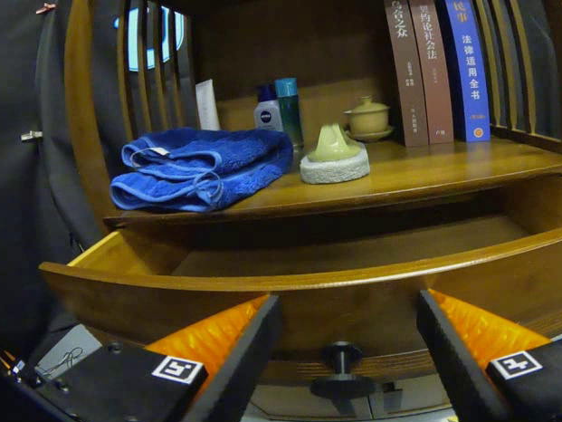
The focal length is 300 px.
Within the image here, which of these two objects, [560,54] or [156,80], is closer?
[560,54]

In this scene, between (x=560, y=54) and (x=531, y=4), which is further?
(x=531, y=4)

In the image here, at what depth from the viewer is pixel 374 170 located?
29.9cm

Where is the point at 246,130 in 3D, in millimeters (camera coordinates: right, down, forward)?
(-47, -115, 367)

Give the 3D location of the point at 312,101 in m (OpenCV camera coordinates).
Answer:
(0.054, -0.237, 0.527)

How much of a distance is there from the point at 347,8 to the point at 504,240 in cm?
53.5

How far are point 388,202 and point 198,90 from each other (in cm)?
43.0

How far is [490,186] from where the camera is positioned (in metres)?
0.208

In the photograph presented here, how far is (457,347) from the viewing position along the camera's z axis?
7.9cm

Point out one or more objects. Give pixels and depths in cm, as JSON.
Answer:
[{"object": "countertop", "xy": [450, 171], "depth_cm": 24.5}, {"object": "folded blue towel", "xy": [201, 167], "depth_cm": 28.8}, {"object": "white bottle", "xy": [268, 109], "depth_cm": 49.8}, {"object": "pale green cone", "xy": [334, 144], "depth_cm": 28.6}, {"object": "small lidded cup", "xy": [368, 116], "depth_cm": 43.1}, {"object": "drawer", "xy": [349, 275], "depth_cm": 14.2}]

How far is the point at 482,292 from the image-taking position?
0.126 m

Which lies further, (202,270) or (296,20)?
(296,20)

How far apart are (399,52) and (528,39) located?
699mm

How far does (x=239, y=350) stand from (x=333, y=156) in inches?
9.06

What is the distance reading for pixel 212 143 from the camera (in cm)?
31.3

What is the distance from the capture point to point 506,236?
0.281 m

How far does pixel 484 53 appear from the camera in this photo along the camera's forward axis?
0.309 m

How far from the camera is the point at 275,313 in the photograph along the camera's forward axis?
135 millimetres
